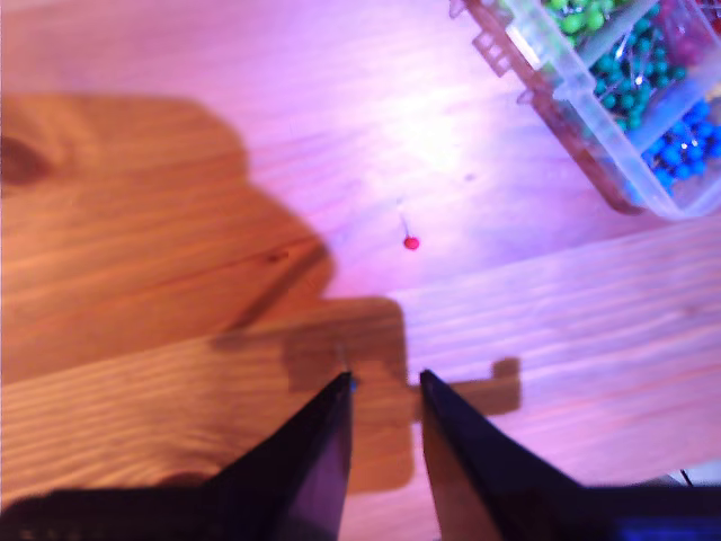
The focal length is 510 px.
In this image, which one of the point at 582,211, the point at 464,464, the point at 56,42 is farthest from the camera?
the point at 582,211

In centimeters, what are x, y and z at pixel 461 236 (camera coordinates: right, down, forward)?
(2.6, -1.1, 14.3)

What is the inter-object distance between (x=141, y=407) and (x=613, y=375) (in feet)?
0.461

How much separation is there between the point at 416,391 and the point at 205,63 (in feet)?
0.345

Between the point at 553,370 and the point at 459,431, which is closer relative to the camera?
the point at 459,431

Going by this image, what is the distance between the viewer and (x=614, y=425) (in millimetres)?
164

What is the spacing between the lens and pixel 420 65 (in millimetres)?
131

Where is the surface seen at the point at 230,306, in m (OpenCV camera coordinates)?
(-0.038, 0.008, 0.139)

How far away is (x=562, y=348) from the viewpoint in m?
0.155

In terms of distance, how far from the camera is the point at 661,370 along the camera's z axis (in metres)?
0.161

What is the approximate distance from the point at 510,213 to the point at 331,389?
0.229ft

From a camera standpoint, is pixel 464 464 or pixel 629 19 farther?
pixel 629 19

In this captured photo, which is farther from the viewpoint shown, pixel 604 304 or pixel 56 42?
pixel 604 304

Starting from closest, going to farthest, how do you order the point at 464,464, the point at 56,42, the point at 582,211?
the point at 464,464, the point at 56,42, the point at 582,211

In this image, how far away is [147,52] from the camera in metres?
0.122

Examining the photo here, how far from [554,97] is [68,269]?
131 mm

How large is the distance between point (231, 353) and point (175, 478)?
0.042m

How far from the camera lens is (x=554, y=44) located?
11.9 cm

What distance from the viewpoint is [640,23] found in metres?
0.127

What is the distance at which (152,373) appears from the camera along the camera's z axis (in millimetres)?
140

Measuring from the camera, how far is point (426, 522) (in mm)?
163

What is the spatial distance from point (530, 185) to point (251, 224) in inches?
3.03

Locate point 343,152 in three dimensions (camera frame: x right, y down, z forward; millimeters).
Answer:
(-7, -32, 133)
